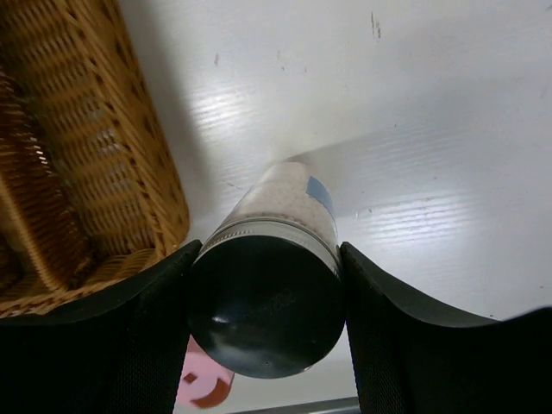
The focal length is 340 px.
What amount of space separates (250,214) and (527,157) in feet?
0.816

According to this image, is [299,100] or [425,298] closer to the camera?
[425,298]

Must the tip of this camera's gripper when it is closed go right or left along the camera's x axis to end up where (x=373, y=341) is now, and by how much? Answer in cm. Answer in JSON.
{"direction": "right", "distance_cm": 2.9}

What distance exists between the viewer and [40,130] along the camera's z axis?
26.6 centimetres

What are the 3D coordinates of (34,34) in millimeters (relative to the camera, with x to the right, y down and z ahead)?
(-183, -124, 246)

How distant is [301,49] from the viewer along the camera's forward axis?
9.69 inches

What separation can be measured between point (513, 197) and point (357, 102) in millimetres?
150

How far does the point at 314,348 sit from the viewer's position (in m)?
0.113

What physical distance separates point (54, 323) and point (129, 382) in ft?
0.102

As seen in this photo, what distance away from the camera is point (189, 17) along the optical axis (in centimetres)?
24.4

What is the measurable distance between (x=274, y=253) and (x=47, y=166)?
0.250m

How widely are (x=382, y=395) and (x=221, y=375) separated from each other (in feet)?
0.515

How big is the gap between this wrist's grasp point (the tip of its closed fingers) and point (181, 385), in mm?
131

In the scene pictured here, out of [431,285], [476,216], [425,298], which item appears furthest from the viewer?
[431,285]

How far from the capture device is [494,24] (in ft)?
0.769

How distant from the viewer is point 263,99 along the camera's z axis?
259 millimetres

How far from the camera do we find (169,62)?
25.4 centimetres

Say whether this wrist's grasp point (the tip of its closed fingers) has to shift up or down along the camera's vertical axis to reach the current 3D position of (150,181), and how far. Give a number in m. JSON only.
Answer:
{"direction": "up", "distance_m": 0.034}

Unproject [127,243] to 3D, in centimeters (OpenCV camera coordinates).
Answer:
(-13.6, 3.4, 29.4)

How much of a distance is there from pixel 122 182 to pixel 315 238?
0.711ft

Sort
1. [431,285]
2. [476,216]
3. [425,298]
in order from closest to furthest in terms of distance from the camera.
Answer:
1. [425,298]
2. [476,216]
3. [431,285]

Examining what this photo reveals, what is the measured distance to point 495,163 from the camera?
0.867 feet

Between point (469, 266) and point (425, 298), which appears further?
point (469, 266)

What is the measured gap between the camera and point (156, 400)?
9.7 cm

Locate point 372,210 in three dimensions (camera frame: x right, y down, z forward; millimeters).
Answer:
(74, 5, 282)

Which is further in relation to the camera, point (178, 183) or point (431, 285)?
point (431, 285)

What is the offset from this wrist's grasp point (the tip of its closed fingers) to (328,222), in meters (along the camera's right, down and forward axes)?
(0.026, -0.011, 0.004)
